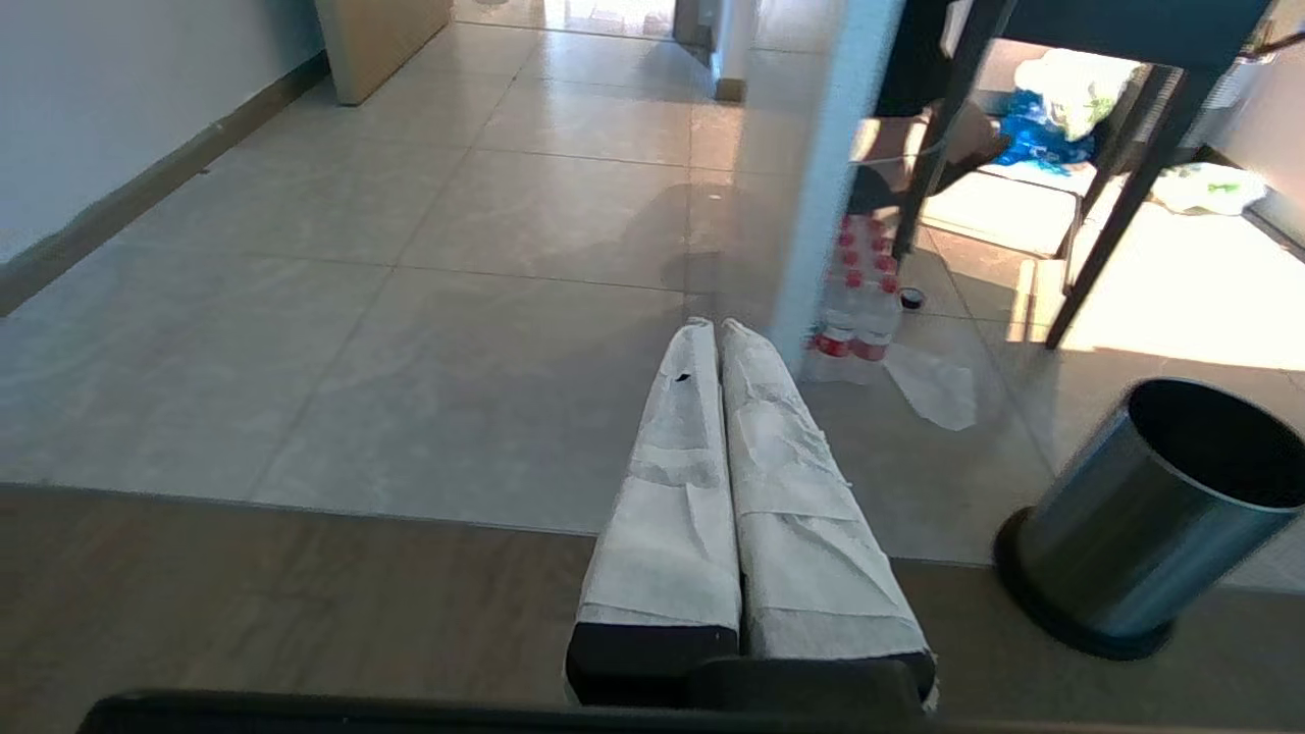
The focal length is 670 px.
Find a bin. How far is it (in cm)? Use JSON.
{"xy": [1176, 492], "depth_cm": 69.8}
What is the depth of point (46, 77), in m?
1.232
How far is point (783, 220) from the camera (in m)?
0.688
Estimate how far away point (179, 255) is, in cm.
136.0
